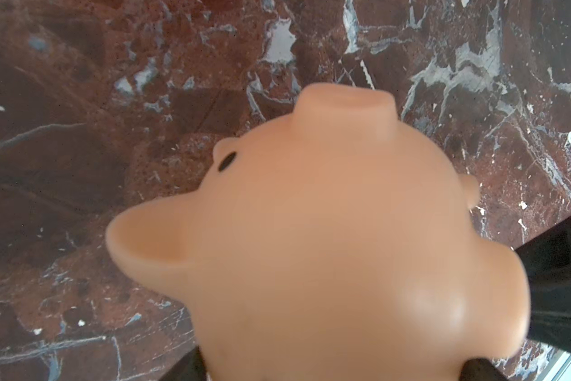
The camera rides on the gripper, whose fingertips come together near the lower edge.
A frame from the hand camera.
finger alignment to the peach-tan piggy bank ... left: 1 mm and up: 42 mm
